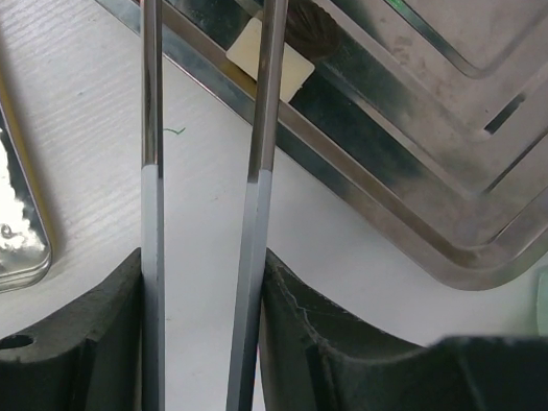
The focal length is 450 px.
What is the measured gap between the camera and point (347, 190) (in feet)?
0.766

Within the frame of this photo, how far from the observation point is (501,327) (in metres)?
0.277

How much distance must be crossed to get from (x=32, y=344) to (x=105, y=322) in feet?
0.052

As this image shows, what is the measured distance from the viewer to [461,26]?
22.8 cm

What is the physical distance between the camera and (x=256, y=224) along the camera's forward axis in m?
0.118

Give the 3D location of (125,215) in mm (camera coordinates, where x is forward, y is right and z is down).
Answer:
(230, -78, 5)

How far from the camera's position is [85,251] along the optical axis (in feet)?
0.762

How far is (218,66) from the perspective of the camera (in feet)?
0.691

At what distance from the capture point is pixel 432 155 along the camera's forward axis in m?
0.243

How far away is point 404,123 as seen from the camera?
0.776ft

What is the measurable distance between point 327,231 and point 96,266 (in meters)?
0.126

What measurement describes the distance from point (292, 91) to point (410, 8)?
69 mm

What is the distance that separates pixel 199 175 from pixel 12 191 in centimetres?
9.8

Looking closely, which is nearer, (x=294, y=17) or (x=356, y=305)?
(x=294, y=17)

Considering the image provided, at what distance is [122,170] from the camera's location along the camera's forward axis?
22.4 centimetres

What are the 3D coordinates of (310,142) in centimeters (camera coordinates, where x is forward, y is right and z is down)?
(22.9, 1.7, -3.1)

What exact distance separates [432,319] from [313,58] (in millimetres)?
161

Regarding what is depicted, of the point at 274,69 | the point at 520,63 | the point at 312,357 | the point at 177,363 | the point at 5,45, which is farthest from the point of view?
the point at 177,363

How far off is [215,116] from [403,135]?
0.095m

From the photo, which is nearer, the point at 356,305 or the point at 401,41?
the point at 401,41

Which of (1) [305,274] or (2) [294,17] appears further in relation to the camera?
(1) [305,274]

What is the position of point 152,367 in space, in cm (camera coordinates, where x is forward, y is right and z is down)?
(11.3, -3.1, 4.2)

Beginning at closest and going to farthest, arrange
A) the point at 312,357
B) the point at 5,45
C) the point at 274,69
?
the point at 312,357 < the point at 274,69 < the point at 5,45
